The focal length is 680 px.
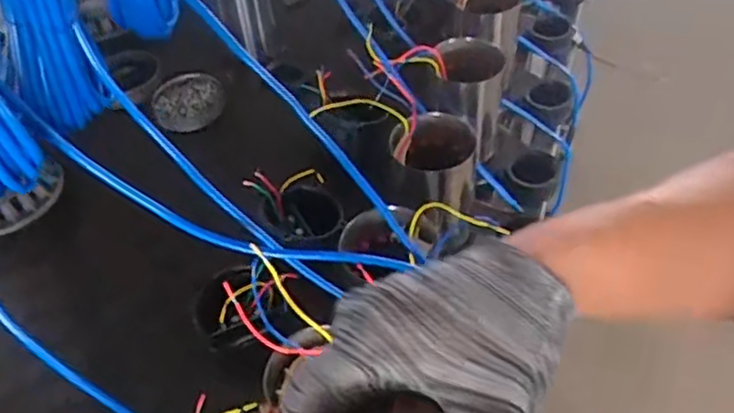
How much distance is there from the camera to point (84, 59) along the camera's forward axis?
507 mm

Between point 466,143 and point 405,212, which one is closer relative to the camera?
point 405,212

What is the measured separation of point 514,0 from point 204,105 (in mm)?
480

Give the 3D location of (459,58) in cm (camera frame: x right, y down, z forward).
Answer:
(11.8, -18.7, 85.9)

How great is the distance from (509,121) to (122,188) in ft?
2.056

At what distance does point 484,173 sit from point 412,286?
1.790 feet

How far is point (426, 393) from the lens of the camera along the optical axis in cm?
27.8

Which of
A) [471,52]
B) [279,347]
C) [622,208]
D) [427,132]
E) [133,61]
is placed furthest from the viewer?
[133,61]

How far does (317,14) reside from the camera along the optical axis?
1.297 metres

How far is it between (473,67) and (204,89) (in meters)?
0.424

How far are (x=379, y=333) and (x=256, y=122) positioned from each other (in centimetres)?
78.3

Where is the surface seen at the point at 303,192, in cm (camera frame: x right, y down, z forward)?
(-7.9, -1.8, 84.0)

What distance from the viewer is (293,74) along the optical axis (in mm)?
1138

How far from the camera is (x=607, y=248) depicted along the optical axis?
0.319 metres

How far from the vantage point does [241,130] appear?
102.5 centimetres

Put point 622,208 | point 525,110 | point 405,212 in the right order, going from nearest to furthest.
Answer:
point 622,208 → point 405,212 → point 525,110

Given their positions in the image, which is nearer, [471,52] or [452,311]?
[452,311]

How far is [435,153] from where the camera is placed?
77.0 centimetres

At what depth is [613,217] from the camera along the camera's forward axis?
1.089ft

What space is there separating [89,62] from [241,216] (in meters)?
0.166

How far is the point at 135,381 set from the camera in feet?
2.344

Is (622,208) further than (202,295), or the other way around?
(202,295)

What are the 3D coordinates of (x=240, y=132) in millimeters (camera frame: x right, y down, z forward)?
(-191, -111, 1024)
